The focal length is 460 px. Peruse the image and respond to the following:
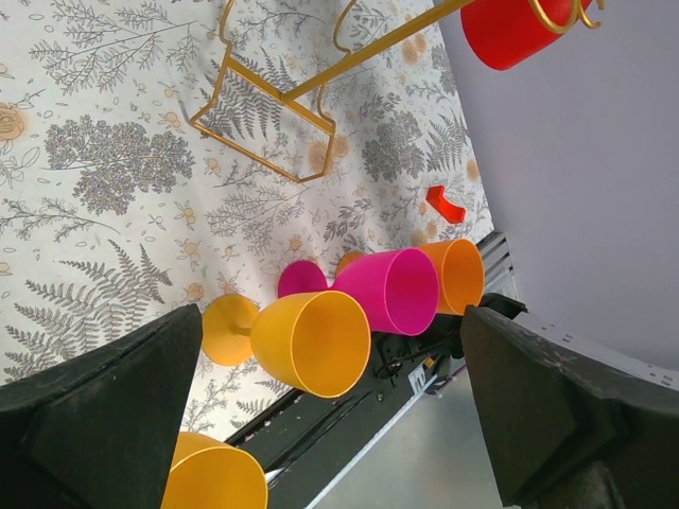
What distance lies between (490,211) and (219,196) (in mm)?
586

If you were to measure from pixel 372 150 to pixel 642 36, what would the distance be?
0.410m

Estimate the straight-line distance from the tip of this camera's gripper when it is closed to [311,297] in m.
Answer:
0.203

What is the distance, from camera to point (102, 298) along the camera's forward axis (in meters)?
0.401

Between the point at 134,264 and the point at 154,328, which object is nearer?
the point at 154,328

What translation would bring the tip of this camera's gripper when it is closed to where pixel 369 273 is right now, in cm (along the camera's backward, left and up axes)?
(-27.8, -3.0, 0.3)

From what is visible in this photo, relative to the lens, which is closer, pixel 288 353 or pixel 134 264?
pixel 288 353

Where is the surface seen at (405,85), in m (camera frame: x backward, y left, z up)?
(-0.718, -0.104, 0.266)

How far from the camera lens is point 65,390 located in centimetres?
7.9

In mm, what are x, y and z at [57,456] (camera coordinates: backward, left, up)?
(-73, 46, -33)

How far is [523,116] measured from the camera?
0.786 meters

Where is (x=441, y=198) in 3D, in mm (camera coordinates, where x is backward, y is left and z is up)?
(-743, -166, 91)

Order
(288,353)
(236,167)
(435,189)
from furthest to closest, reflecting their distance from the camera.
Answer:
(435,189), (236,167), (288,353)

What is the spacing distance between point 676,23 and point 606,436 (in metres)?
0.759

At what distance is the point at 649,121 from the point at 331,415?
624 millimetres

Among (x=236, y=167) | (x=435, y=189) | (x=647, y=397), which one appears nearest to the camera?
(x=647, y=397)

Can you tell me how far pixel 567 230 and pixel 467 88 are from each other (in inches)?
12.33

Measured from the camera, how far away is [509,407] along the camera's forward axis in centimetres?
10.9

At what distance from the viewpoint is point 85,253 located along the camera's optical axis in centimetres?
39.5

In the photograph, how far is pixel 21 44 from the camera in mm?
373

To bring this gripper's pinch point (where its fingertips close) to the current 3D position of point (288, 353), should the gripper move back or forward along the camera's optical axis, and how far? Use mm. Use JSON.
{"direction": "forward", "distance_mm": 187}

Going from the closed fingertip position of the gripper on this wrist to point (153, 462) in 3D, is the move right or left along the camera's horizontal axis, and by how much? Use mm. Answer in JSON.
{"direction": "left", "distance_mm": 43}

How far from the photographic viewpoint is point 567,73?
71.8 centimetres

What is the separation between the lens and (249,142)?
1.693 ft

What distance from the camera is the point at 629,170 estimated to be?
711 millimetres

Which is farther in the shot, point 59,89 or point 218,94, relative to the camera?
point 218,94

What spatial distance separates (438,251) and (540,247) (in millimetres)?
466
